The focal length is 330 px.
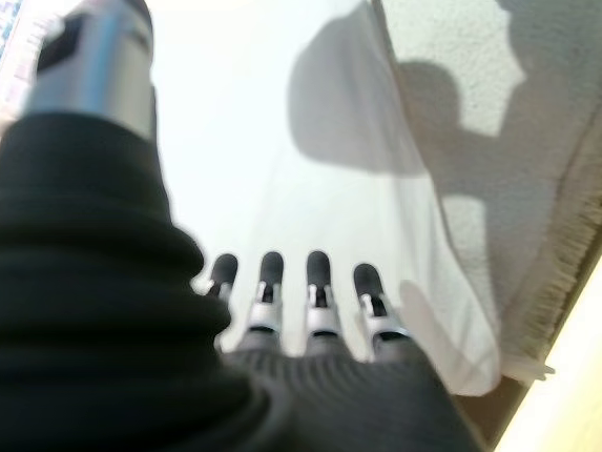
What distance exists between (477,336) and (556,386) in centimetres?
25.3

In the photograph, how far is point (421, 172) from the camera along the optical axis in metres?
0.31

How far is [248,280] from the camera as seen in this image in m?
0.34

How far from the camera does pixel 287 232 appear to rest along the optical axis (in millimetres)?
332

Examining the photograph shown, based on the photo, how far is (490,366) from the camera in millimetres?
346

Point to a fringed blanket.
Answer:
(531, 186)

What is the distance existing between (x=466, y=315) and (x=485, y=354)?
49 millimetres

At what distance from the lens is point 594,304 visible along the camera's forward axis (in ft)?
1.46

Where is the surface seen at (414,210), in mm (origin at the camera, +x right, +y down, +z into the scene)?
(102, -15, 307)

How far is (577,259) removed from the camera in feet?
1.27

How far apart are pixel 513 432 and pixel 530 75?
1.449 ft

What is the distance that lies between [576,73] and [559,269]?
0.20 m

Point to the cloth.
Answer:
(278,135)

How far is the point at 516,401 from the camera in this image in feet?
1.44

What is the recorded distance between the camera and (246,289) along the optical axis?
341 millimetres

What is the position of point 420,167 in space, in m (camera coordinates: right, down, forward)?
(0.109, -0.054, 0.310)
